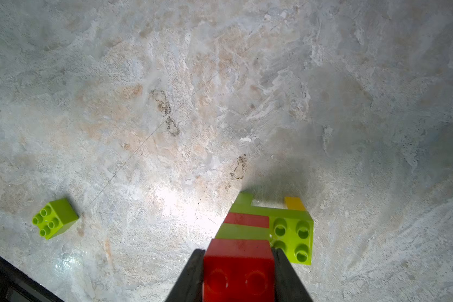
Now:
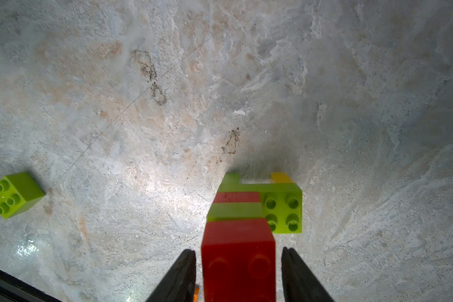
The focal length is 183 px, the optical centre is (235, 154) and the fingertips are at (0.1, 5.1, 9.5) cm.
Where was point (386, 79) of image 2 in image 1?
[395, 99]
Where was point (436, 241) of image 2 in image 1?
out of view
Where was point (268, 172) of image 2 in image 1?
[276, 196]
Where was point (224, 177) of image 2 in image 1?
[233, 201]
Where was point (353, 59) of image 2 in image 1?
[357, 82]
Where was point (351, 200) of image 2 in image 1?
[367, 226]
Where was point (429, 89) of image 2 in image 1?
[446, 106]
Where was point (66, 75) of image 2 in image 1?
[98, 115]
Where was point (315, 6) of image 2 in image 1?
[314, 37]
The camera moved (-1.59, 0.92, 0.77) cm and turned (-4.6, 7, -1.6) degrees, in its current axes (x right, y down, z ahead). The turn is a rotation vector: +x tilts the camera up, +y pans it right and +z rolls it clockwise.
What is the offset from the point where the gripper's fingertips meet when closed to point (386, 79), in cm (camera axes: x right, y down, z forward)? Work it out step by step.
Match in image 1: (395, 99)
Lens distortion: small
Corrected for the turn = (395, 99) rotated by (4.6, -7, 1.6) degrees = (364, 92)
Parallax in x = 364 − 386 = -22 px
Pixels from centre = 364 − 235 = 129 px
Depth = (focal length × move right − pixels from centre × move ahead) ÷ parallax = (183 × (-1.59) − 129 × 0.77) ÷ (-22) = (-290.97 − 99.33) ÷ (-22) = -390.3 ÷ (-22) = 17.7 cm
Right of the camera ≈ 14.7 cm
Down from the camera ≈ -6.8 cm
From the fingertips = (right, down, depth) − fingertips = (14.7, -6.8, 17.7) − (0.1, 5.1, 9.5) = (14.6, -11.9, 8.2) cm
If I closed now, would that point be between the fingertips? no
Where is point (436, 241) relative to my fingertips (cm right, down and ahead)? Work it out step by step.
Match in image 1: out of view, so can't triangulate
Estimated depth ≈ 20.0 cm
Right of the camera ≈ 22.0 cm
Down from the camera ≈ 9.0 cm
From the fingertips = (right, down, depth) − fingertips = (22.0, 9.0, 20.0) − (0.1, 5.1, 9.5) = (21.9, 3.9, 10.5) cm
If I closed now, would that point be between the fingertips? no
